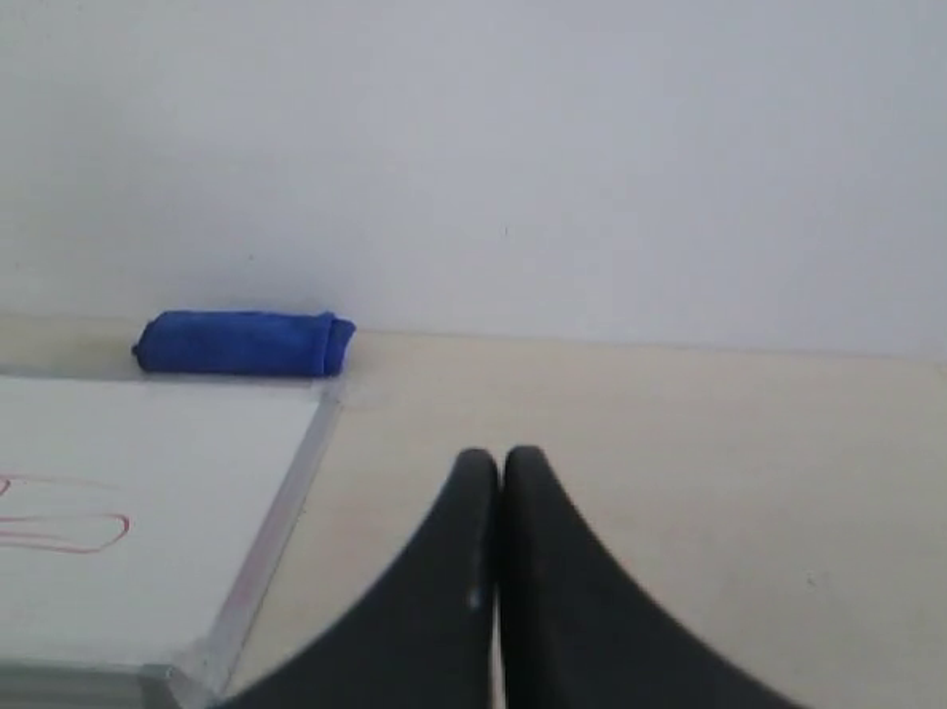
Question: Is the whiteboard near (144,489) right of the gripper or left of it?
Answer: Left, as far as I can tell.

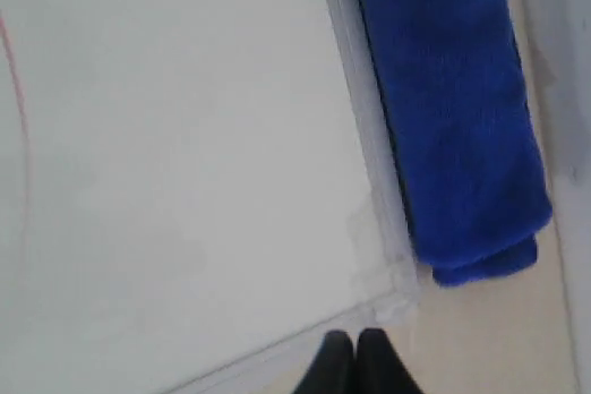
Question: Is the blue cloth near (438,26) right of the gripper or left of it?
Answer: Right, as far as I can tell.

